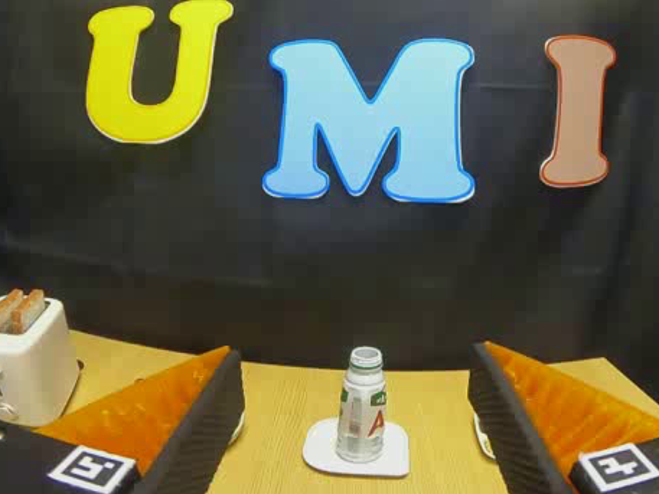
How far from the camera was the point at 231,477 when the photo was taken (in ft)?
1.72

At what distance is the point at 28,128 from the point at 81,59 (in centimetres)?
22.5

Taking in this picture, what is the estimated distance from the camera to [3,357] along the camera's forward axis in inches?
19.77

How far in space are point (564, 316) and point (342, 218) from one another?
47.9 cm

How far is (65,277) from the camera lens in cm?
94.5

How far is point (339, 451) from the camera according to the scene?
0.58m

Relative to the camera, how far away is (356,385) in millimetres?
537

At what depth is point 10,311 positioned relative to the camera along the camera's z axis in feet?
1.86

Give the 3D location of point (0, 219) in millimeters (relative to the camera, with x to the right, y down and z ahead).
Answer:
(-799, -34, 949)

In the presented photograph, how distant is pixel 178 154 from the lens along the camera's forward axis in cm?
86.0

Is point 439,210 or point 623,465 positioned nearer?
point 623,465

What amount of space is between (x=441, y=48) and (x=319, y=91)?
242 millimetres

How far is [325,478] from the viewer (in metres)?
0.53

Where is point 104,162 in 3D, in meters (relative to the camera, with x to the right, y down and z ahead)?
(-0.466, -0.182, 0.883)

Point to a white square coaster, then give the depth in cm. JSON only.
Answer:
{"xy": [377, 467], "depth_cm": 55.0}

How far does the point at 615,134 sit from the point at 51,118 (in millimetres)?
1172

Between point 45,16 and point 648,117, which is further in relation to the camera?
point 45,16

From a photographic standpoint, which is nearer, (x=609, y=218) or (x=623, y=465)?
(x=623, y=465)
